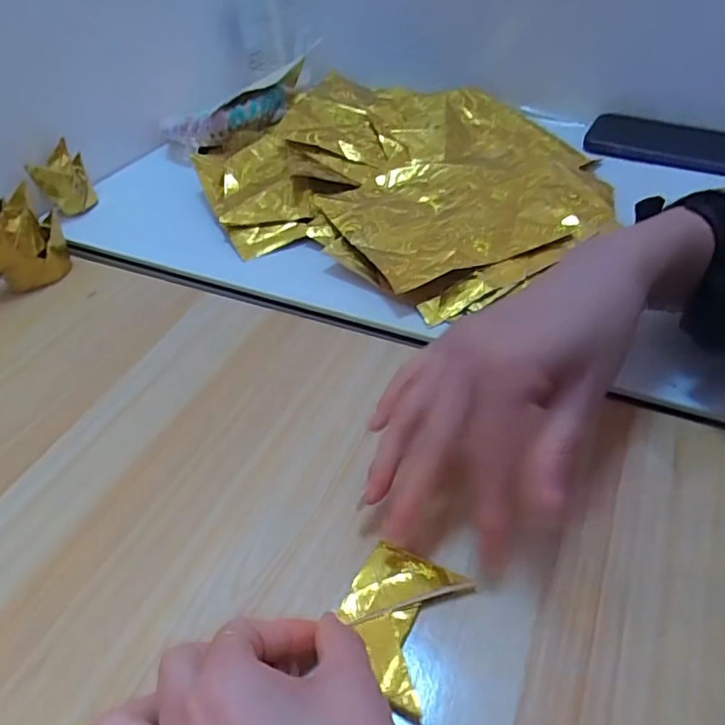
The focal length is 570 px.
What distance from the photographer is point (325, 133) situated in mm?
503

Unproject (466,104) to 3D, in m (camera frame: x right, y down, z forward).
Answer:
(0.099, -0.246, 0.546)

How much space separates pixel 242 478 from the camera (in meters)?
0.299

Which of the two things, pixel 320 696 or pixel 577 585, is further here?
pixel 577 585

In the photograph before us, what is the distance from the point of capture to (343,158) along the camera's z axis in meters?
0.492

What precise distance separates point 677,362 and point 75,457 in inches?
13.32

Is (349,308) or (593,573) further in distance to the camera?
(349,308)

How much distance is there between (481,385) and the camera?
23.0cm

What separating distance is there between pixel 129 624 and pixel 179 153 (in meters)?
0.467

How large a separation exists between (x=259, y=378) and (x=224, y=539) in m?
0.109

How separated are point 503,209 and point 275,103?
10.67 inches

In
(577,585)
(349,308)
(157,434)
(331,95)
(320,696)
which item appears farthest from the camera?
(331,95)

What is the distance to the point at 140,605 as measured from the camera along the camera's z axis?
0.835ft

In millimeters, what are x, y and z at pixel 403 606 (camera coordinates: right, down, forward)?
(17, 103, 241)

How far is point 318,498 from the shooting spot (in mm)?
285

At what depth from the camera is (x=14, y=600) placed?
25.6 centimetres

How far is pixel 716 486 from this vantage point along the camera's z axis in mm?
285

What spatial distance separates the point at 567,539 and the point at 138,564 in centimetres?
20.0

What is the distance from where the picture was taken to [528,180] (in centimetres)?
44.3

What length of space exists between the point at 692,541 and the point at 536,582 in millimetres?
82

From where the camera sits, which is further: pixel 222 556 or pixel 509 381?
pixel 222 556

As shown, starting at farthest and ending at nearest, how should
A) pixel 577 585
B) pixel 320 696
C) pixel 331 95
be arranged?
pixel 331 95 → pixel 577 585 → pixel 320 696

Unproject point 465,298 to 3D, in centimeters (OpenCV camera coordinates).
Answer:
(6.7, -4.2, 37.2)
